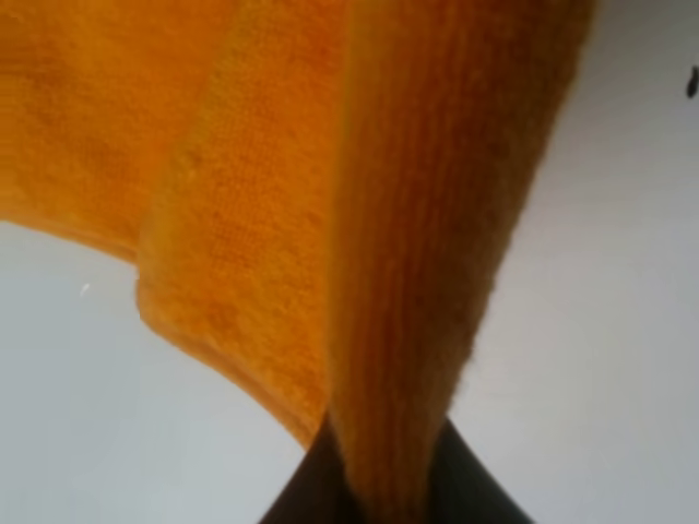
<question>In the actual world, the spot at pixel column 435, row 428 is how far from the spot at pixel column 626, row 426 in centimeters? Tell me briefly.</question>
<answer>Somewhere around 11.6 cm.</answer>
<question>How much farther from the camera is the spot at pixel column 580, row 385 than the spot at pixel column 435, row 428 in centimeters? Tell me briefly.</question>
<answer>by 9.1 cm</answer>
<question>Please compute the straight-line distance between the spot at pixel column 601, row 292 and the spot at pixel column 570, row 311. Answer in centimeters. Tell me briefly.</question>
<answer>About 1.0 cm.</answer>
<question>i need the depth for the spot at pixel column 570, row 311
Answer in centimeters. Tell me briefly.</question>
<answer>Around 18.4 cm.</answer>
